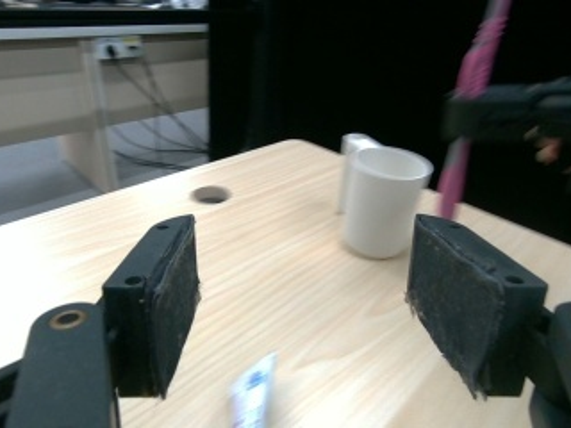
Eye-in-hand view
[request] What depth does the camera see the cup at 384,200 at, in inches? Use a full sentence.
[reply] Measured from the camera, the cup at 384,200 is 14.4 in away.
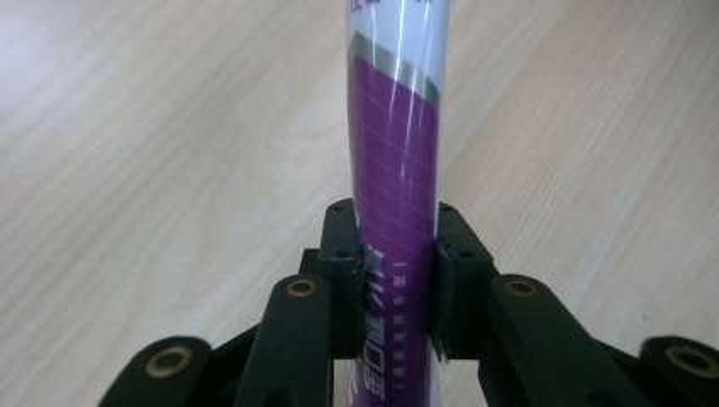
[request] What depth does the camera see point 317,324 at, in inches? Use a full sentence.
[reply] Measured from the camera, point 317,324 is 2.4 in away.
